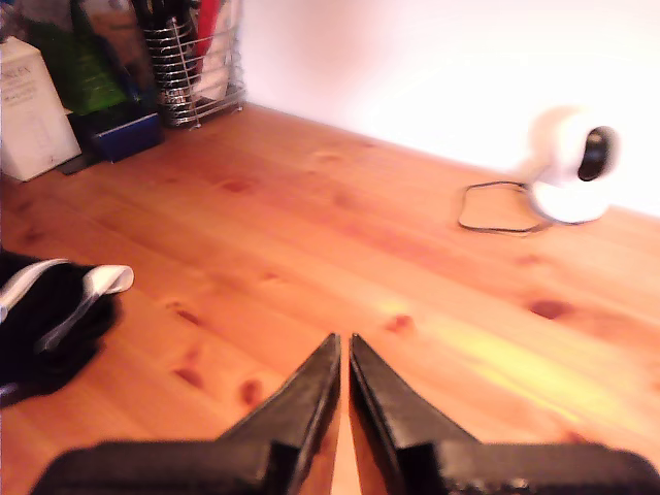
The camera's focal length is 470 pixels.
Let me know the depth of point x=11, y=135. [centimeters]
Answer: 66.6
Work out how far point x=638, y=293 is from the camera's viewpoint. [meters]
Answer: 0.495
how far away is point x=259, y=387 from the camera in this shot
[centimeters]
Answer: 40.3
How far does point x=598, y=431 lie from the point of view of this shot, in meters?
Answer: 0.370
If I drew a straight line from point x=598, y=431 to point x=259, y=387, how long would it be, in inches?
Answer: 10.8
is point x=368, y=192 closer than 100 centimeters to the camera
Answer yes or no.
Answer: yes
